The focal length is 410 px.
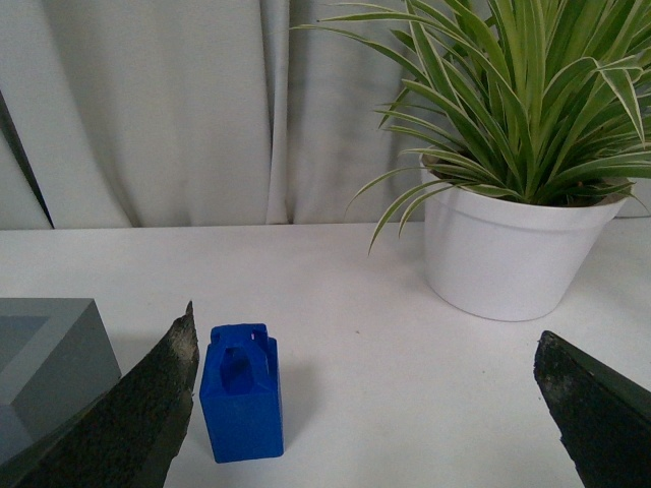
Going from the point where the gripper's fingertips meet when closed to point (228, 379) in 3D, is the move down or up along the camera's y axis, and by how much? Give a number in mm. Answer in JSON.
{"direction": "down", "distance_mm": 56}

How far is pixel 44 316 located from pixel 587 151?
16.89 inches

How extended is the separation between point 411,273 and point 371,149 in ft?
0.540

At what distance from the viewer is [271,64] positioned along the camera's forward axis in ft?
1.437

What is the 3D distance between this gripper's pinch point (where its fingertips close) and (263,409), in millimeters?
171

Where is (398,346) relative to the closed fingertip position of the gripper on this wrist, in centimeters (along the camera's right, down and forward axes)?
(5.8, 6.6, 26.8)

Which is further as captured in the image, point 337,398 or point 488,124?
point 488,124

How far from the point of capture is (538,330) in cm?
38.7

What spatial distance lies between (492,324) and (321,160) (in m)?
0.281

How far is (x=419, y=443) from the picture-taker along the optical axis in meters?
0.283

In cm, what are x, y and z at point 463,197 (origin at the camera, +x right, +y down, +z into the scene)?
(11.3, -4.2, 33.3)

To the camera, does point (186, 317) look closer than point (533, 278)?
Yes

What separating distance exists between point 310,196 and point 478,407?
339mm

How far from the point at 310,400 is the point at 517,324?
0.218 metres

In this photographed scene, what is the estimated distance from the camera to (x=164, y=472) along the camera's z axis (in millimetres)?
84

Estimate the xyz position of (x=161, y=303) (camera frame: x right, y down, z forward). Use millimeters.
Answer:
(-171, 57, 418)

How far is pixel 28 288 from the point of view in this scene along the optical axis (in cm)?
43.9

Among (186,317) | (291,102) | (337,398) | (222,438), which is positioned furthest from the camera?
(291,102)

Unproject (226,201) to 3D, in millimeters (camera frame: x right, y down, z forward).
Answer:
(-135, -64, 547)

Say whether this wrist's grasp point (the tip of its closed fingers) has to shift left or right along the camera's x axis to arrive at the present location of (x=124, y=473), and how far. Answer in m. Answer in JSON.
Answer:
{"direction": "left", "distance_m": 0.042}

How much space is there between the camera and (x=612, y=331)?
0.386 meters

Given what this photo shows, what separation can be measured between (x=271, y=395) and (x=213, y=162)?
0.349 m

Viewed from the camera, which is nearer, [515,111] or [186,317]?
[186,317]

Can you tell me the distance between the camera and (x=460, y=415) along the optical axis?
0.304m

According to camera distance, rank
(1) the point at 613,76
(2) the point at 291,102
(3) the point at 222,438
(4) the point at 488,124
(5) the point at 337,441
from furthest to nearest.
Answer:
(2) the point at 291,102, (4) the point at 488,124, (5) the point at 337,441, (3) the point at 222,438, (1) the point at 613,76

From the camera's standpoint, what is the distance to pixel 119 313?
1.323 feet

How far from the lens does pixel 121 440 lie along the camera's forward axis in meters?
0.067
